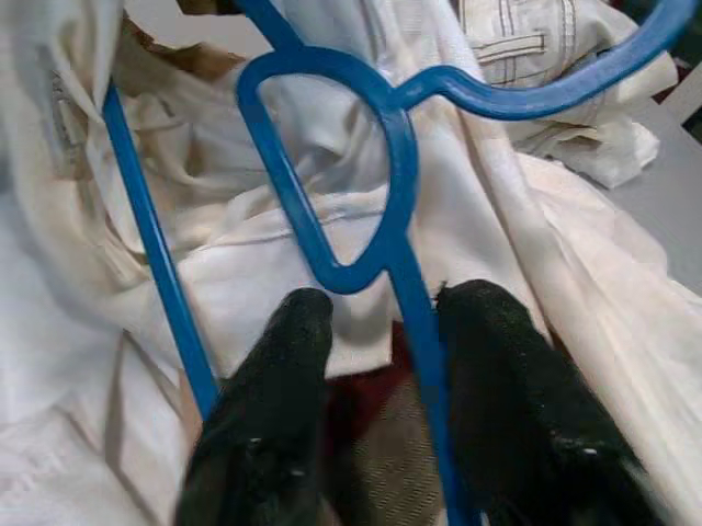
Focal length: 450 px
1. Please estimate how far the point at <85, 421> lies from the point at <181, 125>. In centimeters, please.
11.5 centimeters
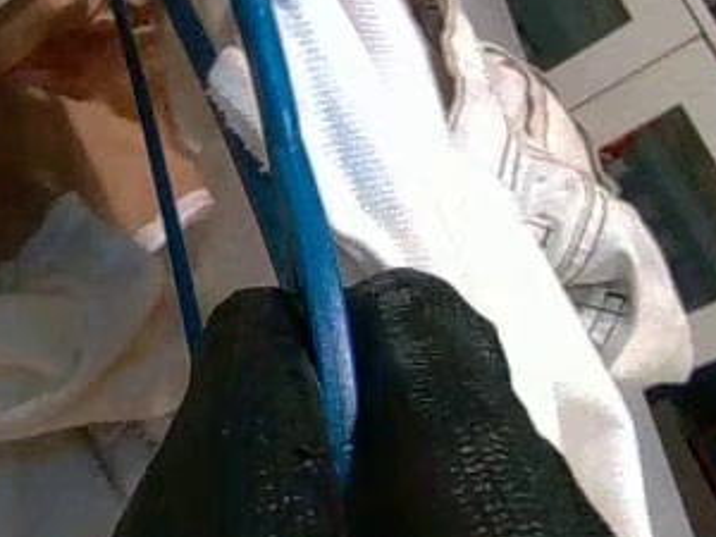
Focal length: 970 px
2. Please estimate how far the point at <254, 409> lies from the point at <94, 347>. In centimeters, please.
14.1 centimeters
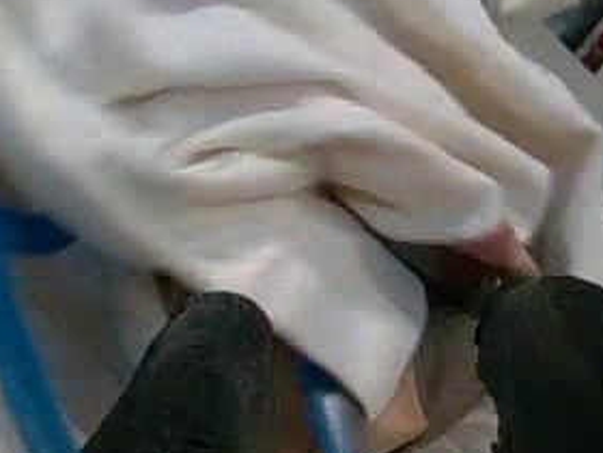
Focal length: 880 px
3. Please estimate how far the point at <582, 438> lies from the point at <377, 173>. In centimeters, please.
10.7 centimeters
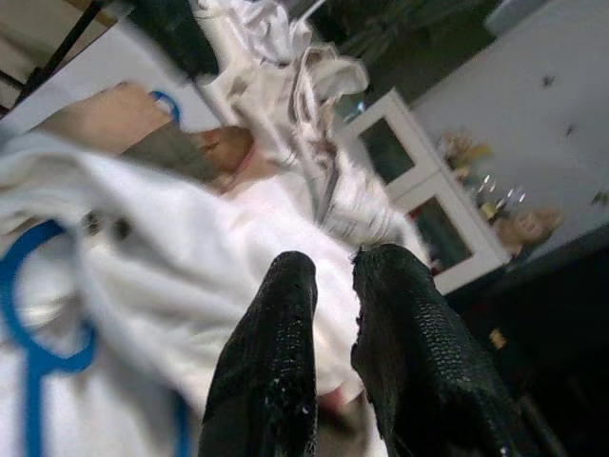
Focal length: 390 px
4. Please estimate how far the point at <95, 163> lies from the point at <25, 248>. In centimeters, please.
5.1 centimeters
